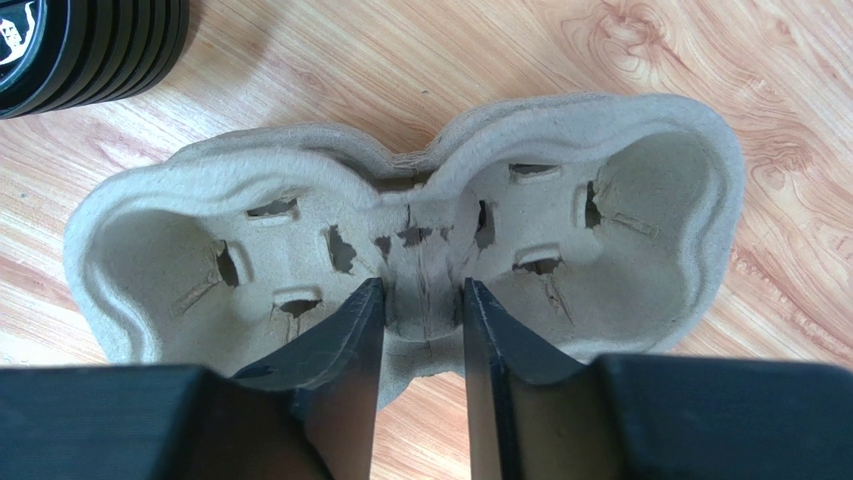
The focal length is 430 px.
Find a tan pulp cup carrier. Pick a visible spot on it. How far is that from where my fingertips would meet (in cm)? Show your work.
Where the fingertips would meet: pixel (419, 288), depth ≈ 14.9 cm
Tan pulp cup carrier: pixel (641, 200), depth ≈ 16.1 cm
Forward = object depth - fingertip depth = 16.1 - 14.9 = 1.2 cm
Right of the fingertips ≈ 8.4 cm
Down from the fingertips ≈ -3.1 cm
Distance = sqrt(forward^2 + right^2 + down^2) = sqrt(1.2^2 + 8.4^2 + (-3.1)^2) = 9.0 cm
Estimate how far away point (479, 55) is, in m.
0.21
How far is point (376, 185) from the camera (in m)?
0.13
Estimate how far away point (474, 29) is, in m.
0.21
